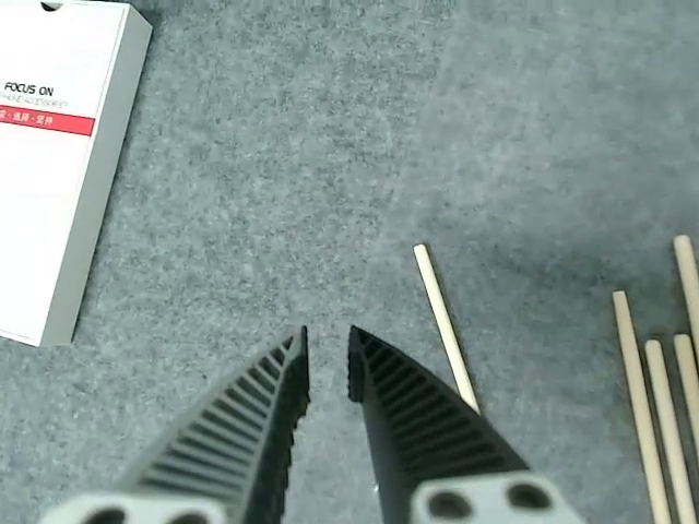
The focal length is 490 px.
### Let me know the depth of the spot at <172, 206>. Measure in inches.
About 10 inches

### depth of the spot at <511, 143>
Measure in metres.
About 0.23 metres

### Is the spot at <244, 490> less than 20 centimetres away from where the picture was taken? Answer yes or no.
Yes

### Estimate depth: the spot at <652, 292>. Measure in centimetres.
About 21 centimetres

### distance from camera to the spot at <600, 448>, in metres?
About 0.21 metres

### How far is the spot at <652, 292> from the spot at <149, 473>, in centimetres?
About 21 centimetres

